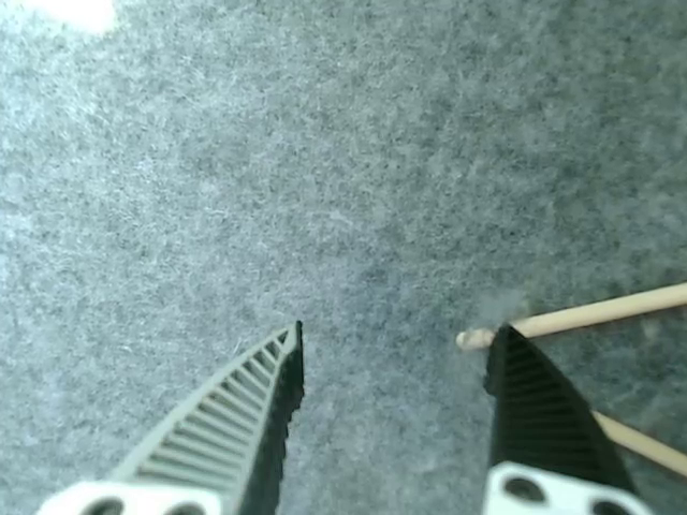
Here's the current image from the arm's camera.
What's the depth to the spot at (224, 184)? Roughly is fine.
about 16cm
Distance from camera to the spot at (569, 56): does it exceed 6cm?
yes
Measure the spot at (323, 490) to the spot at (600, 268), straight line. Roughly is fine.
about 11cm
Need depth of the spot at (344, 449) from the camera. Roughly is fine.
about 16cm
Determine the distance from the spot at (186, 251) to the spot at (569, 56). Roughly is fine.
about 13cm
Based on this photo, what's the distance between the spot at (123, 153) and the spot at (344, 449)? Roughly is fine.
about 12cm
